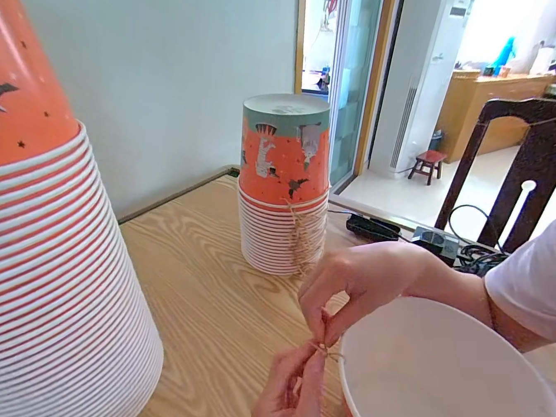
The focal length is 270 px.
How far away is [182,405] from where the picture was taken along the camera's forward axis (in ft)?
1.033

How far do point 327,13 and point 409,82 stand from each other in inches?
33.22

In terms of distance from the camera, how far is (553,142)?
84.4 centimetres

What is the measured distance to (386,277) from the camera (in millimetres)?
254

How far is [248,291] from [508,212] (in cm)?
101.7

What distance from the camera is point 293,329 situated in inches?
15.67

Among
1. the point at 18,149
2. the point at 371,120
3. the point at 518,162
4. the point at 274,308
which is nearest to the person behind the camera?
the point at 274,308

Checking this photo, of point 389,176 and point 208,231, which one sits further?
point 389,176

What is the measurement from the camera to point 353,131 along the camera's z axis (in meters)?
2.170

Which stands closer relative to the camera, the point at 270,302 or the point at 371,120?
the point at 270,302

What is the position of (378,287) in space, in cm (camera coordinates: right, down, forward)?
(9.4, 7.4, 25.1)

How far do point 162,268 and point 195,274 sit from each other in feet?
0.219

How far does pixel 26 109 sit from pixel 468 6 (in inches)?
106.27

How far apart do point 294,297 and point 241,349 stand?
0.118 m

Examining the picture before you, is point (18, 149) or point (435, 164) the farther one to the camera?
point (435, 164)

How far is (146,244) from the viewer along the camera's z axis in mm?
559

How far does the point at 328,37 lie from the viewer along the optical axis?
7.188ft

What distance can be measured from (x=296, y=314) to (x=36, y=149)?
619 millimetres

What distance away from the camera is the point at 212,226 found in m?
0.608

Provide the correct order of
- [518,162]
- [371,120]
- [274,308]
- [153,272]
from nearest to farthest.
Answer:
[274,308]
[153,272]
[518,162]
[371,120]

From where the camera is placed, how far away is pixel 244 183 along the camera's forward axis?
0.428 metres

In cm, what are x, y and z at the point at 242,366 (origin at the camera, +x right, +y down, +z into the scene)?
(-4.7, 20.9, 35.4)

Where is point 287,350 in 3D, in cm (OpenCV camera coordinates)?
(1.3, 19.6, 37.1)
